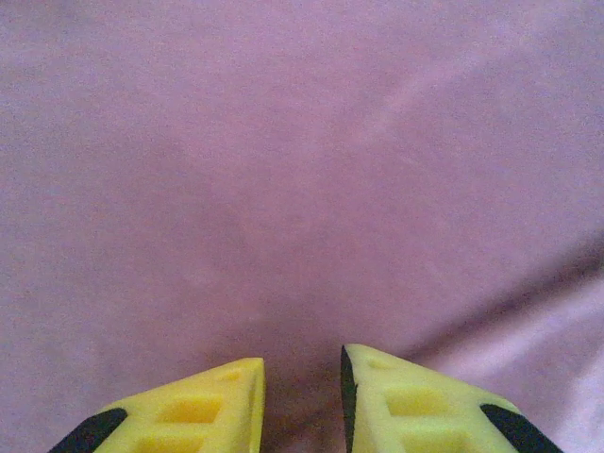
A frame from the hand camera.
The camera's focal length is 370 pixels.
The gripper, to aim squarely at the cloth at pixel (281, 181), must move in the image up.
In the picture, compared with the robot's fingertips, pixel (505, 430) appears lower.
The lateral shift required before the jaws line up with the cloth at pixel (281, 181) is 5 millimetres to the left.
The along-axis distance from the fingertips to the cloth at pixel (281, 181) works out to 19 millimetres.
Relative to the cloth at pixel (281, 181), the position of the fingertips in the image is lower.
